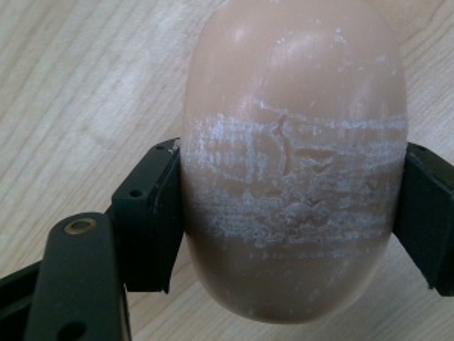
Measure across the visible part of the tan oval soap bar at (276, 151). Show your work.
Physical size ≈ 5.2 cm
Endpoints: (182, 142), (403, 164)
Size in pixels = √((403 − 182)² + (164 − 142)²) = 222 px
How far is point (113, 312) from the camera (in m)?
0.048
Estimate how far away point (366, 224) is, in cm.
7.5
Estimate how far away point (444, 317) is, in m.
0.122
